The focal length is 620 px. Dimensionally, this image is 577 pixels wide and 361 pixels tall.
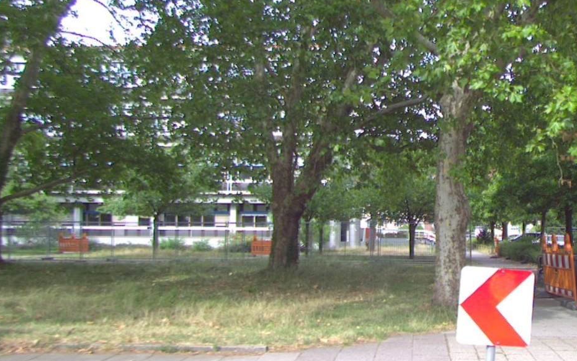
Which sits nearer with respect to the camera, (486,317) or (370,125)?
(486,317)

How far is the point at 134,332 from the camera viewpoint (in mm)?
7733

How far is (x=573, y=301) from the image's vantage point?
11.0 m

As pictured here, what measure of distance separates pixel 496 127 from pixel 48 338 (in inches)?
776

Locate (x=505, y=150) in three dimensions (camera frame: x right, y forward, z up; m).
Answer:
(7.77, 21.35, 1.09)

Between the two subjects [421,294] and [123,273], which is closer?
[421,294]

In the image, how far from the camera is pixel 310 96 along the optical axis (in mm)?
13749

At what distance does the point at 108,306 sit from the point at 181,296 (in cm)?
223

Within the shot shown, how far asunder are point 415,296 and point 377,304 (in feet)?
5.91

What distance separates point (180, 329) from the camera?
829 cm

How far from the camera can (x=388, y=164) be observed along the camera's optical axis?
2861 centimetres

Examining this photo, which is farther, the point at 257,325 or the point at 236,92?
the point at 236,92

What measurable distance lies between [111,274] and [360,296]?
30.6ft

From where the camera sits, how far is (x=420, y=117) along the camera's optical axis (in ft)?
70.2

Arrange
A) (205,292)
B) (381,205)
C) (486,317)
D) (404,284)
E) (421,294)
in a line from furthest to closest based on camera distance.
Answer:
(381,205) > (404,284) > (205,292) > (421,294) > (486,317)

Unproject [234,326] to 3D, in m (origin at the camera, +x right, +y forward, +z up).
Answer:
(-0.72, 8.53, -1.92)

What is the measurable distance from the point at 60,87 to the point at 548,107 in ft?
68.8

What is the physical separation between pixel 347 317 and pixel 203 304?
3417 millimetres

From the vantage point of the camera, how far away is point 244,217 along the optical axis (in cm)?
7013

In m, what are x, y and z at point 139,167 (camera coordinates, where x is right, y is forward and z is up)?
(-5.90, 26.37, 0.46)

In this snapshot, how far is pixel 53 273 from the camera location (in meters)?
20.8

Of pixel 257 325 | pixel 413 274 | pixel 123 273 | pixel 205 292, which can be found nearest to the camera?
pixel 257 325

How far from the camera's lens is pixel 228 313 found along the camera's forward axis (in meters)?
9.39
